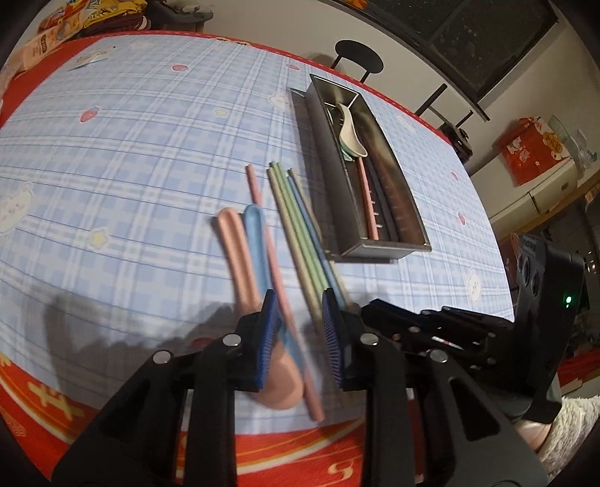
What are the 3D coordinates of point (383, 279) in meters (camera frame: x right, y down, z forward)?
(0.082, 0.039, 0.216)

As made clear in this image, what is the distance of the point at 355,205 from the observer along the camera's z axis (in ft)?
0.604

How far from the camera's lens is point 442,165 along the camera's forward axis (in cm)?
44.6

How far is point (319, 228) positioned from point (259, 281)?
77 millimetres

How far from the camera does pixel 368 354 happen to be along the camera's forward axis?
7.0cm

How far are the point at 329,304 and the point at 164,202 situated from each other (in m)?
0.147

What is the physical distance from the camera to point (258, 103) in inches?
10.26

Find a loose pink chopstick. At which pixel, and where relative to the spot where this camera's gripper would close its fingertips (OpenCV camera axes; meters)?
(275, 266), offset (-0.018, -0.016, 0.041)

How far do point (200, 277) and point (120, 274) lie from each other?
6.1 cm

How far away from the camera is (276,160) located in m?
0.227

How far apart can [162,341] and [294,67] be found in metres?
0.485

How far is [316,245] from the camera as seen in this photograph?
19.5cm

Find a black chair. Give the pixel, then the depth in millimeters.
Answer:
(357, 61), 814 millimeters

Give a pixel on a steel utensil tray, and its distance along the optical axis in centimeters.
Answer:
(378, 248), 17.9 centimeters

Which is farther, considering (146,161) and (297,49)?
(297,49)

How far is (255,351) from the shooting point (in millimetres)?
75

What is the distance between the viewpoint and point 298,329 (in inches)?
6.38

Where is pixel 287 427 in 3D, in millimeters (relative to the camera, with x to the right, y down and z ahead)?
(-9, 133, 124)

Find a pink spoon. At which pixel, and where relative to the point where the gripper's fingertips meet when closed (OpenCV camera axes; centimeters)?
(234, 258), offset (-4.6, -2.2, 2.9)

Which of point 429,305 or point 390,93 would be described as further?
point 390,93

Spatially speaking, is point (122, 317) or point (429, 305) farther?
point (429, 305)

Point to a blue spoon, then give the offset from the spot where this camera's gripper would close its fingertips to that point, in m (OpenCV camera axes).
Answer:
(256, 240), offset (-0.032, -0.035, 0.038)
